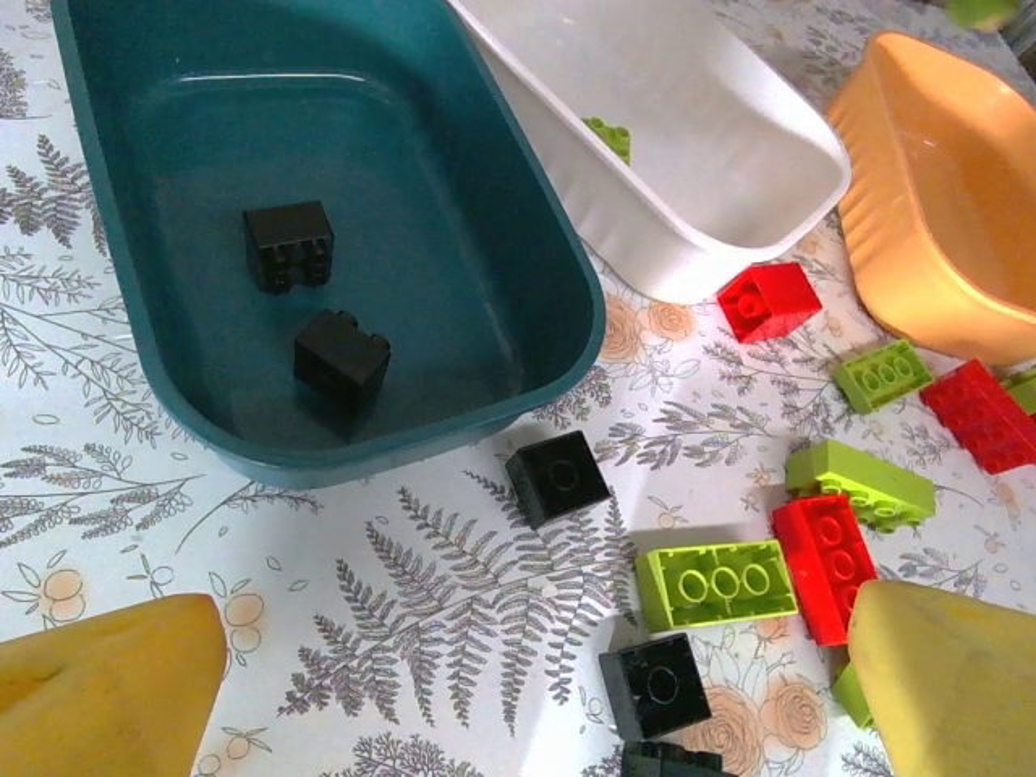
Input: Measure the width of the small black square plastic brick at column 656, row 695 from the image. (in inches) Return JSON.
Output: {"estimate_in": 1.4}
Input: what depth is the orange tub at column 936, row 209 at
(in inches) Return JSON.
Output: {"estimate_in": 19.1}
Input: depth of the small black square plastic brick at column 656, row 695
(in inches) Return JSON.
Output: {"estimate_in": 9.3}
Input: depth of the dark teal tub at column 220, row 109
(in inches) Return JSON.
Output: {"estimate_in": 12.1}
